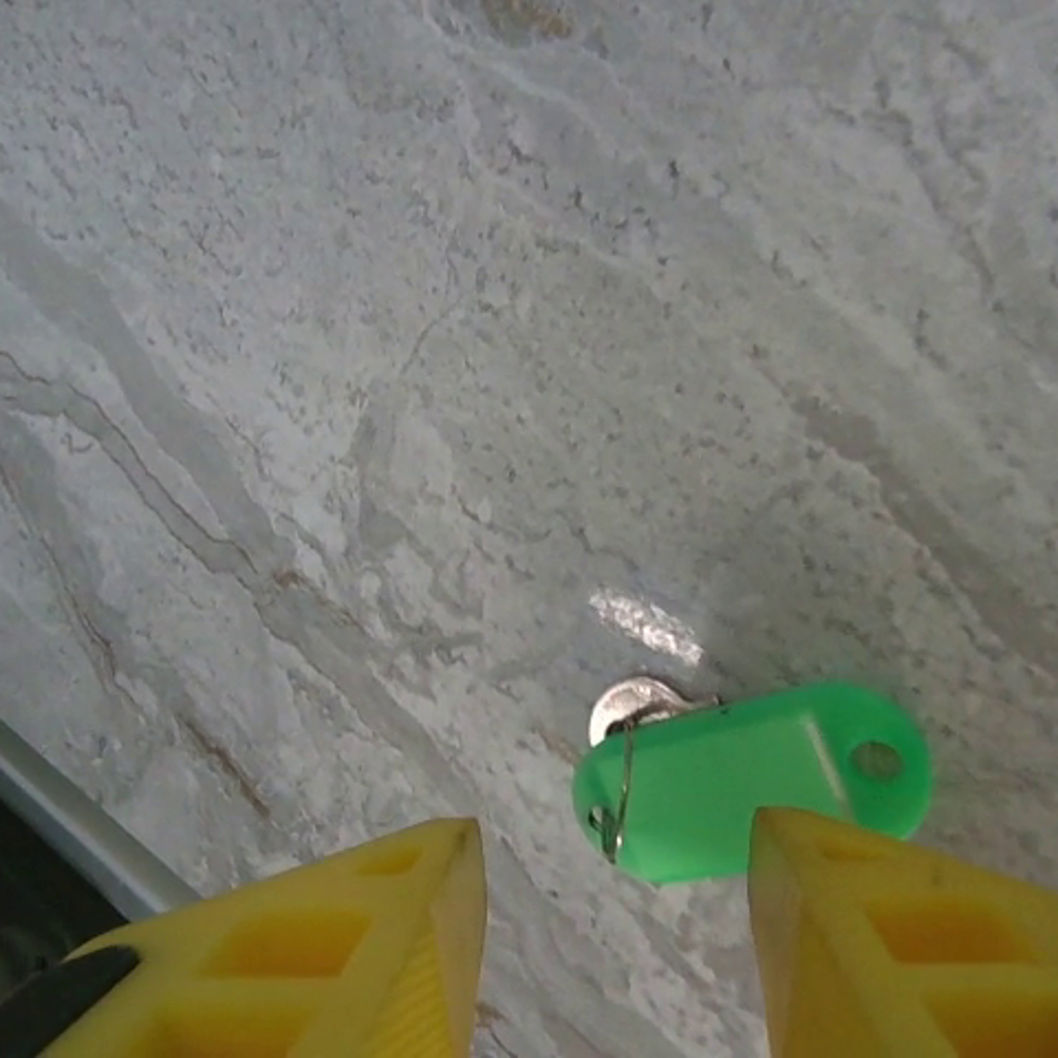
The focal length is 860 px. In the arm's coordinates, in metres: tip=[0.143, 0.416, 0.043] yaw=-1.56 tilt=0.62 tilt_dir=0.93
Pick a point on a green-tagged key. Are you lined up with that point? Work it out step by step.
Green-tagged key: at (673, 783)
Spot straight below the gripper: (696, 790)
Gap right in the picture ≈ -0.003 m
Gap up in the picture ≈ 0.000 m
Picture right, in the arm's axes = (cos(yaw), sin(yaw)) = (cos(-1.56), sin(-1.56)) = (0.011, -1.000)
Picture up, in the arm's axes = (-sin(yaw), cos(yaw)) = (1.000, 0.011)
Move = gap right * picture right + gap up * picture up = -0.003 * (0.011, -1.000) + 0.000 * (1.000, 0.011) = (0.000, 0.003) m
Goal = tip + move = (0.143, 0.416) + (0.000, 0.003) = (0.143, 0.419) m
Distance to move = sqrt(0.000^2 + 0.003^2) = 0.003 m
Lined up (within 0.02 m)? 0.003 < 0.02, so yes
